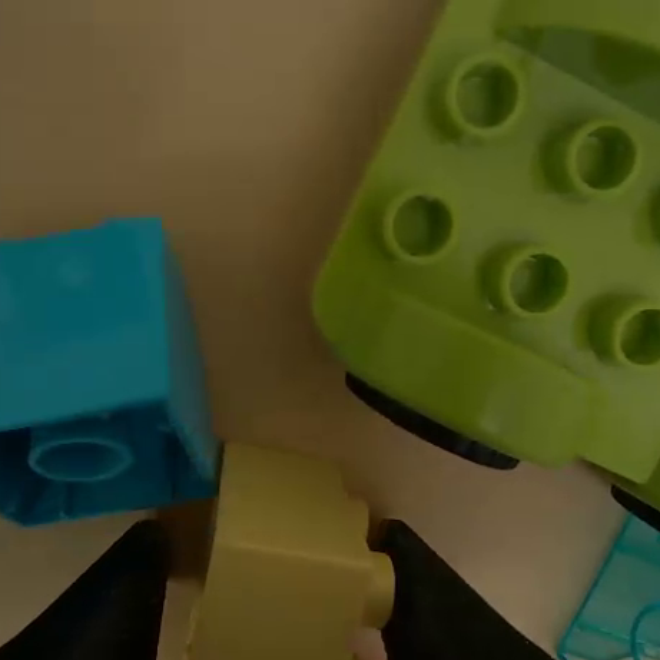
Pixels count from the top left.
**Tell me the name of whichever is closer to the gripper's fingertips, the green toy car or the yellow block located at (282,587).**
the yellow block

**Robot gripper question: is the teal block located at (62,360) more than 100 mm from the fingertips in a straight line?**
no

